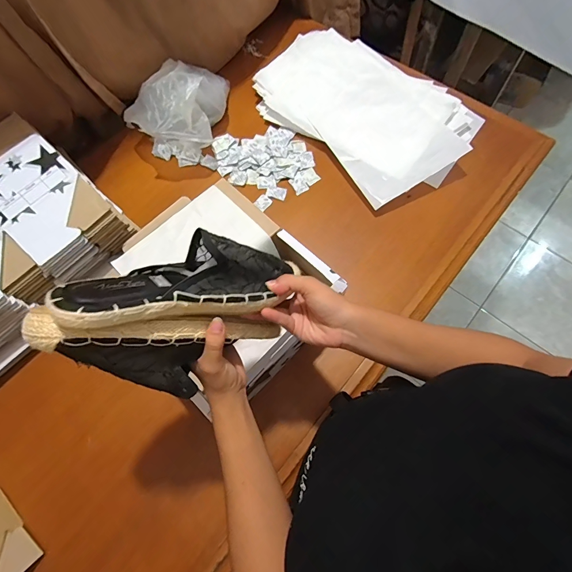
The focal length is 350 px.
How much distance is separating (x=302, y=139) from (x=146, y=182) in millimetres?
351

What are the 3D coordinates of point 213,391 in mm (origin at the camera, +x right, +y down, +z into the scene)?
(-77, 113, 373)

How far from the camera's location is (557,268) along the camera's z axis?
4.838 ft

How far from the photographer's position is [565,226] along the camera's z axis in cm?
159.2

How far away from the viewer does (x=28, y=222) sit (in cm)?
55.3

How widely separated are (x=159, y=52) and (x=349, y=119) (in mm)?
426

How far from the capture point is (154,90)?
670 mm

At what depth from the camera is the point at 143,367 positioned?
33.9 cm

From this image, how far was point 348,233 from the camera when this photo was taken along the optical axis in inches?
27.15

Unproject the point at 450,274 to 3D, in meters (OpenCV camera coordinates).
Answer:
(0.305, -0.021, 0.652)

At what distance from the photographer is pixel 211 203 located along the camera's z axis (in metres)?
0.599

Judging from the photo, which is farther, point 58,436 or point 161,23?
point 161,23

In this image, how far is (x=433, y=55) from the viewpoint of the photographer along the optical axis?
1.583 meters

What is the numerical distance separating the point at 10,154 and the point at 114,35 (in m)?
0.307

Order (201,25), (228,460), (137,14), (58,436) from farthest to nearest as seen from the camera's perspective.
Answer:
(201,25) → (137,14) → (58,436) → (228,460)

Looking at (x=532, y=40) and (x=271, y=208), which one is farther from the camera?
(x=532, y=40)

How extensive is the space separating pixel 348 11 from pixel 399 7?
89.3cm

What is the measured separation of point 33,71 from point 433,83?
2.634 ft

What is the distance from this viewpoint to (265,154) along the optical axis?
74.9 cm

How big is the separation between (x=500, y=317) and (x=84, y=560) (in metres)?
1.475

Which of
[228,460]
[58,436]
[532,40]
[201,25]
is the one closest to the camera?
[228,460]

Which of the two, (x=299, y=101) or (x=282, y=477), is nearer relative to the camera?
(x=282, y=477)

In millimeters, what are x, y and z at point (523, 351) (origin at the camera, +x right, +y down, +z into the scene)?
(251, 69, 372)
